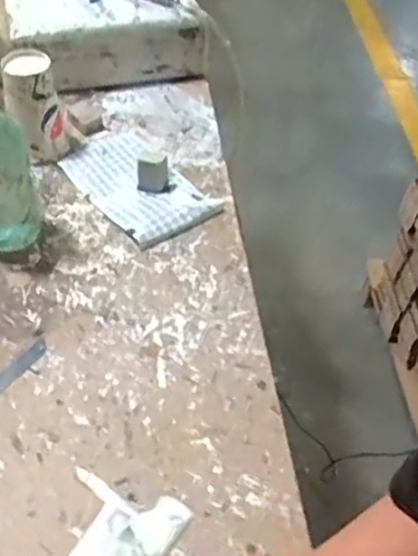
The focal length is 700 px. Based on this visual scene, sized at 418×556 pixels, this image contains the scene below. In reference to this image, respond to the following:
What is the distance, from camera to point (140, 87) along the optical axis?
3.710 feet

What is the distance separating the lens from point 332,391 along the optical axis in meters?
1.819

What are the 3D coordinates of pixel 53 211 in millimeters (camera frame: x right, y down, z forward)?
(-204, -87, 908)

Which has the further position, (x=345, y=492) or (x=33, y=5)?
(x=345, y=492)

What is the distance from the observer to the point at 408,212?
5.416 ft

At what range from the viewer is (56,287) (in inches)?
31.80

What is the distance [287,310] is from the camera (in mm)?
2147

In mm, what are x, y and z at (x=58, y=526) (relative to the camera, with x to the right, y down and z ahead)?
(-134, 223, 601)

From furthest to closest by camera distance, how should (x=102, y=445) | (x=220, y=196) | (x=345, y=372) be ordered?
(x=345, y=372)
(x=220, y=196)
(x=102, y=445)

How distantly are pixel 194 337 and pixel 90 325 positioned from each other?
0.117m

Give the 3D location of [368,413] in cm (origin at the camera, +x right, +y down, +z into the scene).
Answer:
(38.6, 33.1, 171.0)

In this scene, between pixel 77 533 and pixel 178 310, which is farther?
pixel 178 310

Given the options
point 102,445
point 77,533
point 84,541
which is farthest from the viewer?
point 102,445

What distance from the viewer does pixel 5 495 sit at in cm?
61.9

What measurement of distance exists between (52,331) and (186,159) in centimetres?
35.6

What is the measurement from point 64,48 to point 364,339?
1.302 metres

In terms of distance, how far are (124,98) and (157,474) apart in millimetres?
667

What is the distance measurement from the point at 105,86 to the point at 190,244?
392 mm

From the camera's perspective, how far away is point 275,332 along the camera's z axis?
2.011 m

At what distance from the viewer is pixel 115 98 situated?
1110 millimetres

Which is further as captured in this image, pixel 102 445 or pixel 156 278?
pixel 156 278

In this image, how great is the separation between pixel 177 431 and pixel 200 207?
328 mm

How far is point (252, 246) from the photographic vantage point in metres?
2.238
